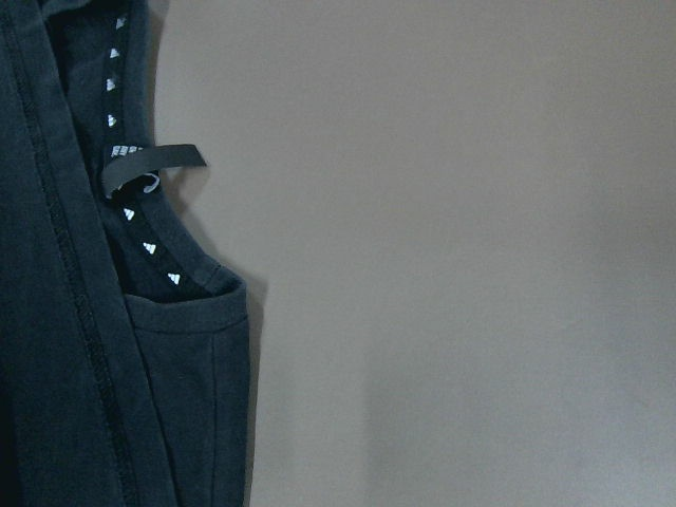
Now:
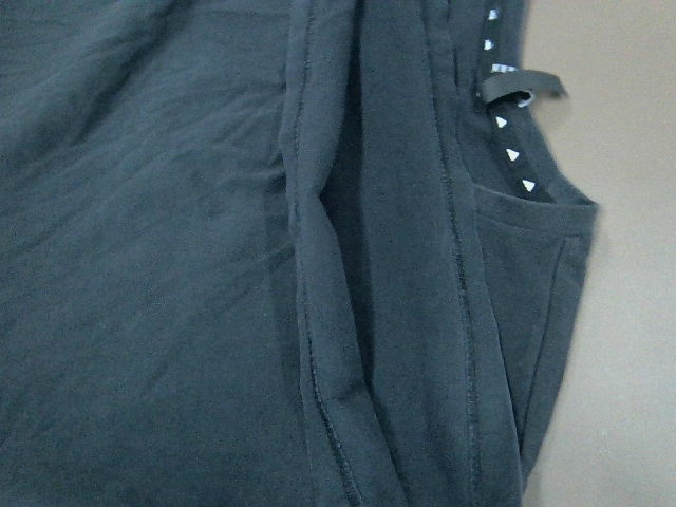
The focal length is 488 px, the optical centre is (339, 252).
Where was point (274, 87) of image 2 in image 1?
out of view
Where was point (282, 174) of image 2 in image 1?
out of view
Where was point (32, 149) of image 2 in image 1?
out of view
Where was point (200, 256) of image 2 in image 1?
out of view
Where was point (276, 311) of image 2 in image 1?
out of view
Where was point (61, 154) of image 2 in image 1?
out of view
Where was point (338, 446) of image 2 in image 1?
out of view
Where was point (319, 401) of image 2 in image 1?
out of view
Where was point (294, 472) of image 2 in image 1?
out of view
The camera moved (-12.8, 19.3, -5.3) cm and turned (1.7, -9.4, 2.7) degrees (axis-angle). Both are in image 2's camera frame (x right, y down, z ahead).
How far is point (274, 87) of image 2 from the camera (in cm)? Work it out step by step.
In image 1: out of view, so can't triangulate
Depth ≈ 28.9 cm
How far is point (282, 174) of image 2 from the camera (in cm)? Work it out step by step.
In image 1: out of view, so can't triangulate
Depth ≈ 27.2 cm
